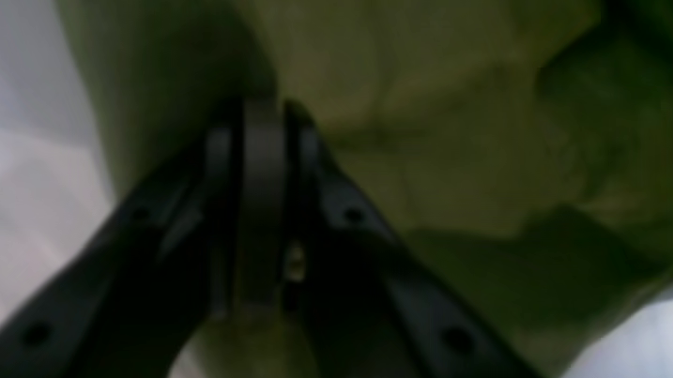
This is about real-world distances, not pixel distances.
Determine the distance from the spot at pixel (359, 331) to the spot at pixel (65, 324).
42 millimetres
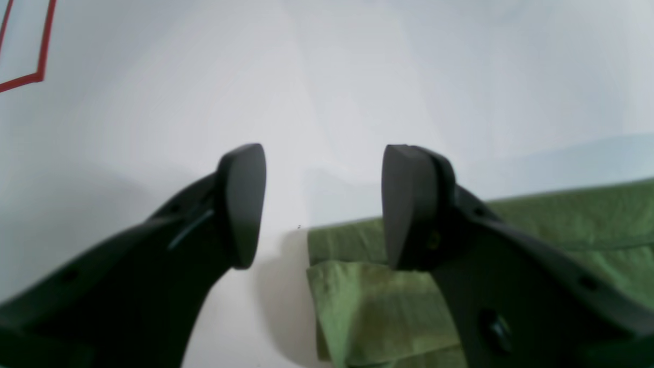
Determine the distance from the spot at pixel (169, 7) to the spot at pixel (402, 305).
324 millimetres
